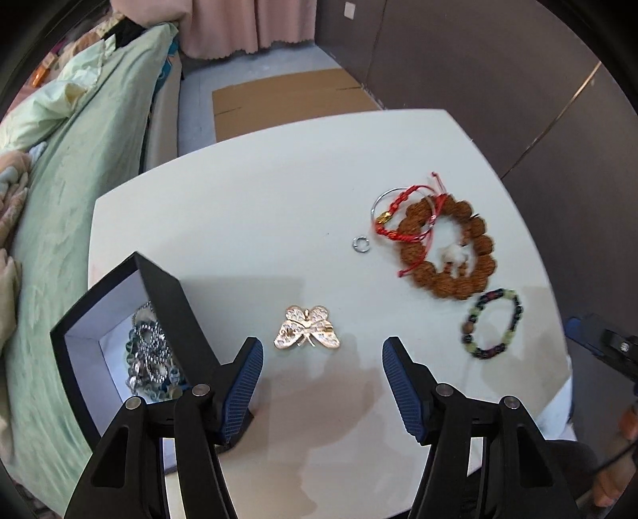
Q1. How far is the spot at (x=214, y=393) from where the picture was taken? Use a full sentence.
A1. Measured from the camera, the spot at (x=214, y=393) is 7.2 centimetres away.

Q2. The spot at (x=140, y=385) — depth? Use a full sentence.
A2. The range from the camera to the spot at (x=140, y=385) is 12.5 centimetres.

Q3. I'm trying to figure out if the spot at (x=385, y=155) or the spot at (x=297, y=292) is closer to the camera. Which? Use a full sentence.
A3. Checking the spot at (x=385, y=155) against the spot at (x=297, y=292), the one with less depth is the spot at (x=297, y=292).

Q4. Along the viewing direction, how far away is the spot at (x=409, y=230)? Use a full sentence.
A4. The spot at (x=409, y=230) appears at a camera distance of 16.8 centimetres.

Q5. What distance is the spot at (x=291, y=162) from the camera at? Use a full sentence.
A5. The spot at (x=291, y=162) lies at roughly 19.7 centimetres from the camera.

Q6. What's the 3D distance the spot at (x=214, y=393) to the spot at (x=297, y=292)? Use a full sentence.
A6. The distance from the spot at (x=214, y=393) to the spot at (x=297, y=292) is 10.2 centimetres.

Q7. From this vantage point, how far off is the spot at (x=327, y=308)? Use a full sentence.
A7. The camera is separated from the spot at (x=327, y=308) by 16.6 centimetres.

